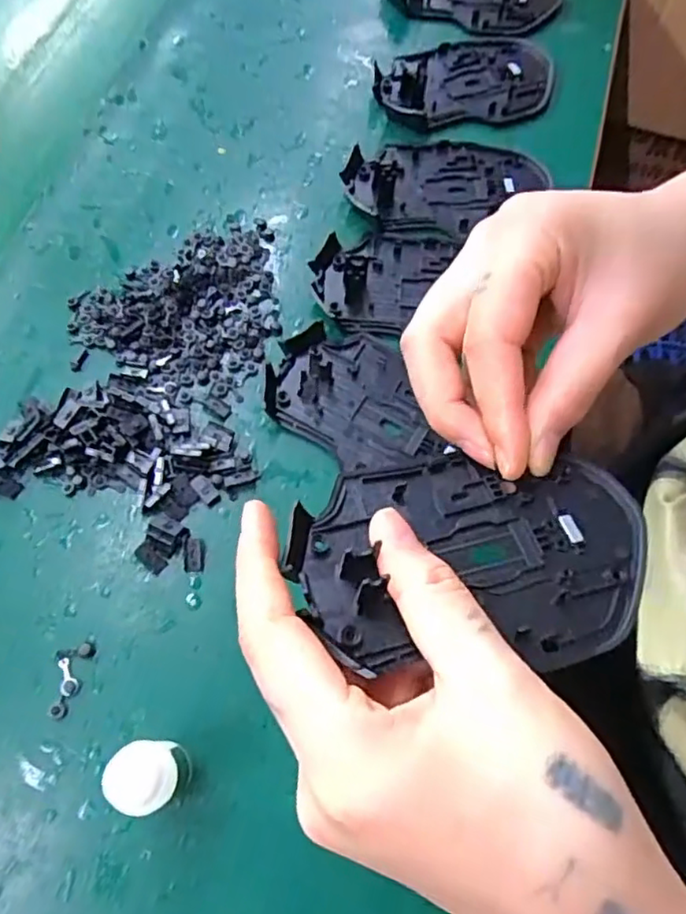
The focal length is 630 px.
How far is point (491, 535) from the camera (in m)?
0.193
